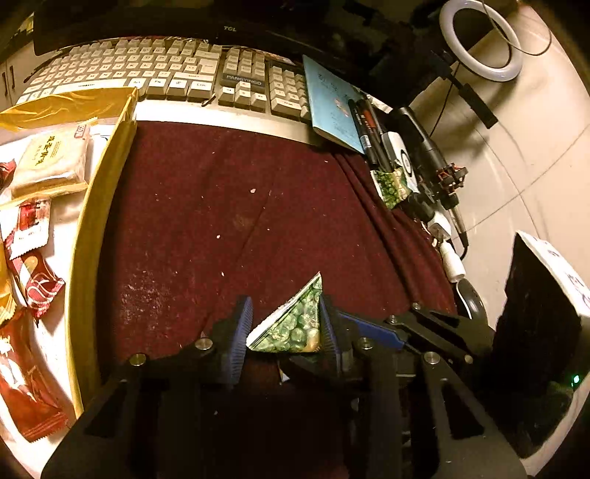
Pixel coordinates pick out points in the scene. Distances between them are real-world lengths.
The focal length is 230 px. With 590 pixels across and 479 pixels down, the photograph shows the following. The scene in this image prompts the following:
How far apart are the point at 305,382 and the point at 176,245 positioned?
11.3cm

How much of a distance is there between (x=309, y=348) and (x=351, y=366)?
0.139 feet

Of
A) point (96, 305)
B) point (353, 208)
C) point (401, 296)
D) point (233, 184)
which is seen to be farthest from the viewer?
point (353, 208)

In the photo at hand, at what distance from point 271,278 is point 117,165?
137mm

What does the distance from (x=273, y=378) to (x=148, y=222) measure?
5.10 inches

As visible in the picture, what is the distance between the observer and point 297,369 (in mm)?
107

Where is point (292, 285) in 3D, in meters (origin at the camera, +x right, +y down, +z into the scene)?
(0.005, 0.030, 0.158)

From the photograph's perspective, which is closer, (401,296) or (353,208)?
(401,296)

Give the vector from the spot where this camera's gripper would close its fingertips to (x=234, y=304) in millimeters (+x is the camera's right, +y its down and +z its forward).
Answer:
(-31, 4, 4)

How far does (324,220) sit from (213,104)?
17.4 cm

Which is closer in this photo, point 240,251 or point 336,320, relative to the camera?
point 336,320

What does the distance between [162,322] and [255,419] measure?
0.261 feet

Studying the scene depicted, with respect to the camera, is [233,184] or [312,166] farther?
[312,166]

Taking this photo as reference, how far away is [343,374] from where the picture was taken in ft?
0.214

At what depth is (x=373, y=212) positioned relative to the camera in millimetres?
229

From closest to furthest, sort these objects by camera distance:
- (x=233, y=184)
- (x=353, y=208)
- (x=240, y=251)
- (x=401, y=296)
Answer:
(x=240, y=251)
(x=233, y=184)
(x=401, y=296)
(x=353, y=208)

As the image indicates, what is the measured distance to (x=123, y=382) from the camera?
2.01 inches

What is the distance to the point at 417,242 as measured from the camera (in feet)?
0.810

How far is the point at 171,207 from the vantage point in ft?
0.478

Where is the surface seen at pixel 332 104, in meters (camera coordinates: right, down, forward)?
(0.063, -0.182, 0.258)

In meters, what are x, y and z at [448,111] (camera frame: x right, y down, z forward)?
(0.298, -0.239, 0.283)

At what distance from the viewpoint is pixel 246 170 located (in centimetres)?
18.9

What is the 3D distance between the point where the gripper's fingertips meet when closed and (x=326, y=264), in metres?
0.060

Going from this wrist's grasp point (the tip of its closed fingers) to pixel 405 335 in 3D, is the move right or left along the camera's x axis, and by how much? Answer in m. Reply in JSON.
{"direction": "right", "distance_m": 0.077}

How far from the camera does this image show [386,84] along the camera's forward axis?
1.032 feet

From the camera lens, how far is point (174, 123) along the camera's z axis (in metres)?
0.181

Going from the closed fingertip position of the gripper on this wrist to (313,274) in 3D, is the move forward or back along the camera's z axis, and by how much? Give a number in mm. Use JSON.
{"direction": "forward", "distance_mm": 38}
